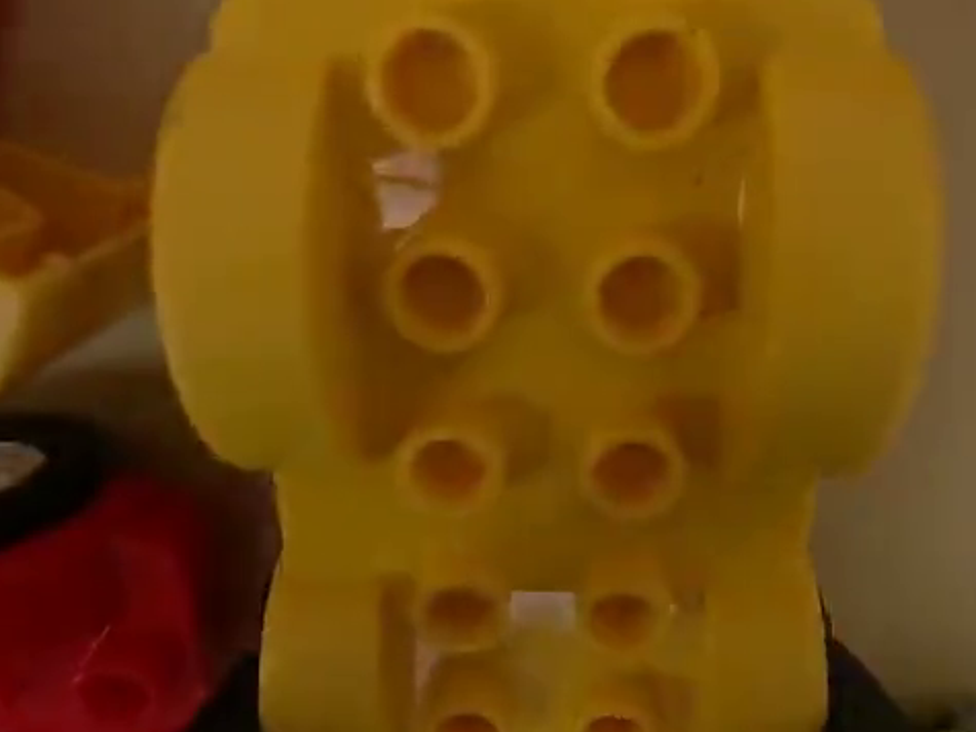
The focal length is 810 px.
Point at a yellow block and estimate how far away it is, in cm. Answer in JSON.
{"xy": [547, 262], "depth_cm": 6.1}
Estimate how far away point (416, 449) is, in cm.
6.2
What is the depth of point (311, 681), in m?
0.068
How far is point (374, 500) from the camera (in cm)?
6.8
